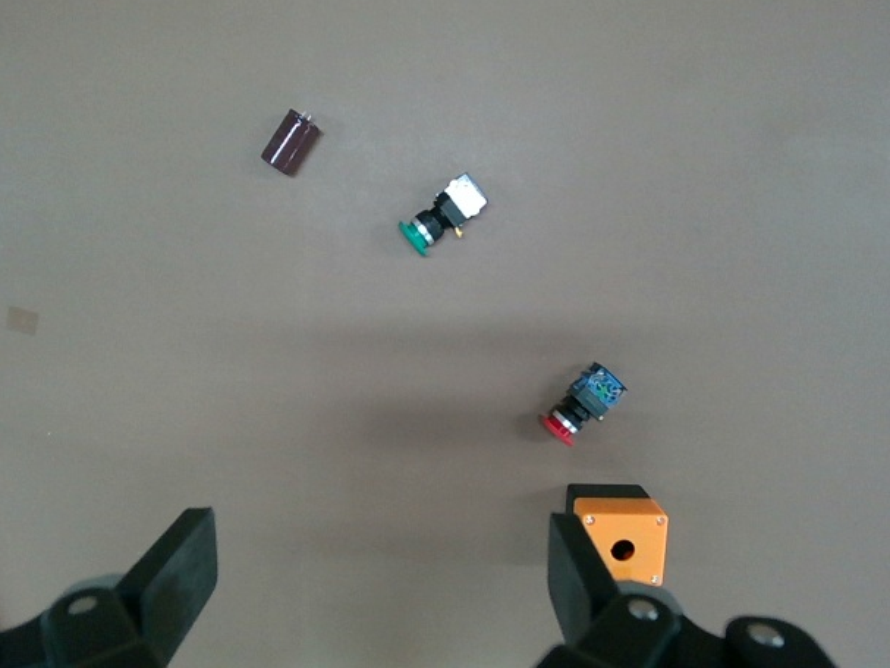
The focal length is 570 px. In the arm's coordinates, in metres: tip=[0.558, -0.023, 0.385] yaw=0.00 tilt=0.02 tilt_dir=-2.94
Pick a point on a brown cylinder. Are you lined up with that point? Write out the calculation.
Brown cylinder: pixel (285, 153)
Going straight down, the gripper lands at: (417, 331)
Gap right in the image ≈ -0.115 m
Gap up in the image ≈ 0.165 m
Image right, in the arm's axes = (cos(yaw), sin(yaw)) = (cos(0.00), sin(0.00)) = (1.000, 0.000)
Image up, in the arm's axes = (-sin(yaw), cos(yaw)) = (0.000, 1.000)
Move = gap right × image right + gap up × image up = -0.115 × (1.000, 0.000) + 0.165 × (0.000, 1.000) = (-0.115, 0.165) m
Target = tip + move = (0.558, -0.023) + (-0.115, 0.165) = (0.443, 0.142) m
Length of the move = √((-0.115)² + 0.165²) = 0.201 m
Lined up (within 0.02 m)? 0.201 ≥ 0.02, so no
